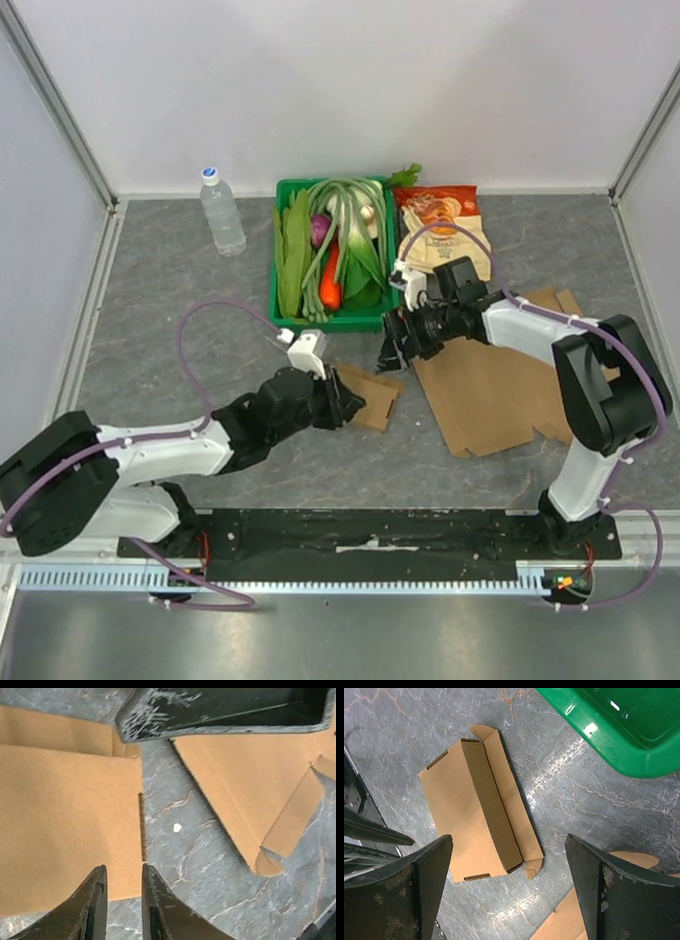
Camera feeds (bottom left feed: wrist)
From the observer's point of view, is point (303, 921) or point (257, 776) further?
point (303, 921)

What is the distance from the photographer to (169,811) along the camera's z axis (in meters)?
0.266

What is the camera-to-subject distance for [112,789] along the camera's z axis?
20.1 cm

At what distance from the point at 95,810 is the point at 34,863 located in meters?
0.043

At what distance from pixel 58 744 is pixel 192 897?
0.144 meters

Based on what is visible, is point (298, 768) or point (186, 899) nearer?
point (186, 899)

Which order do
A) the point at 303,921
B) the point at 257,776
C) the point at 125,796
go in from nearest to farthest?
the point at 125,796, the point at 257,776, the point at 303,921

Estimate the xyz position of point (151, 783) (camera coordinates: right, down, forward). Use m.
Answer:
(-0.012, -0.021, 0.258)

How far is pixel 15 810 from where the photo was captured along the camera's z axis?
0.537 ft

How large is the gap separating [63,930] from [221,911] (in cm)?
22.5

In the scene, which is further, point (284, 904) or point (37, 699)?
point (284, 904)

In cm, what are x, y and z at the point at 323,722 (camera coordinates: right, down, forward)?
(5.7, -3.4, 14.4)

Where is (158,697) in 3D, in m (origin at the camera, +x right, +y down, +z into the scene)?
(-0.004, -0.044, 0.142)

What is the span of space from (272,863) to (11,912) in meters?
0.225

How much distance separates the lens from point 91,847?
0.619ft

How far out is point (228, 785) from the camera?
1.012 feet

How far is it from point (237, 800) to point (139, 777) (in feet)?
0.407

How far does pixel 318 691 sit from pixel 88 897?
0.360 ft

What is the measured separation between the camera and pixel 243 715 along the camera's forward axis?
0.151m

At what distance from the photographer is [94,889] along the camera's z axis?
4.52 inches

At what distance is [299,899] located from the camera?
36.8 cm

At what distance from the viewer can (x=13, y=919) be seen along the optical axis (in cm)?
18.4

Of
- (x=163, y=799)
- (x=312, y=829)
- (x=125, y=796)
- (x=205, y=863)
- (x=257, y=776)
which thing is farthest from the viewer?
(x=312, y=829)
